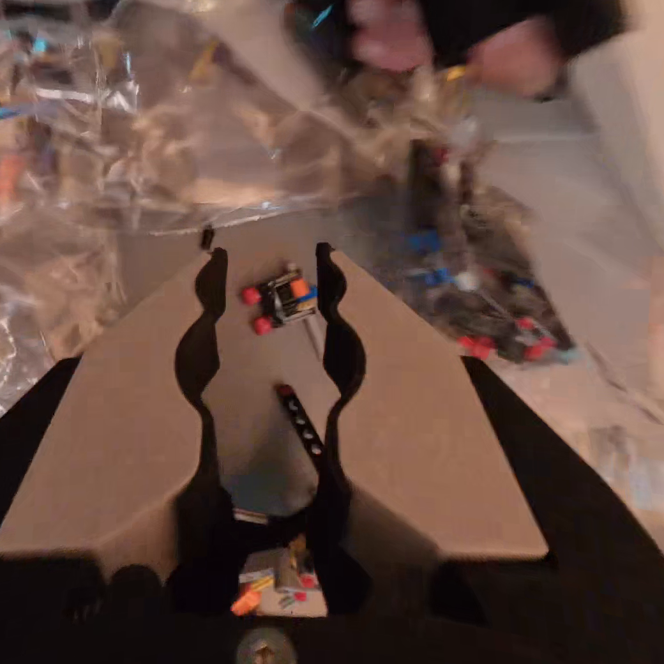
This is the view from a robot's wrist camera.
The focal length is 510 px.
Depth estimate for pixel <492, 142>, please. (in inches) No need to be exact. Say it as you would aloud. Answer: seven inches
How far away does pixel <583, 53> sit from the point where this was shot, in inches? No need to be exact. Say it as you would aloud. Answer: five inches
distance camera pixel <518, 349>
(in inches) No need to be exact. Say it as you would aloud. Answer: ten inches
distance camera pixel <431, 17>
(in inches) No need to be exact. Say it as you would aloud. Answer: six inches
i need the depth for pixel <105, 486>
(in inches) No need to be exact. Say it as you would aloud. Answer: three inches
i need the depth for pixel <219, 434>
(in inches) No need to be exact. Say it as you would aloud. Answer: ten inches
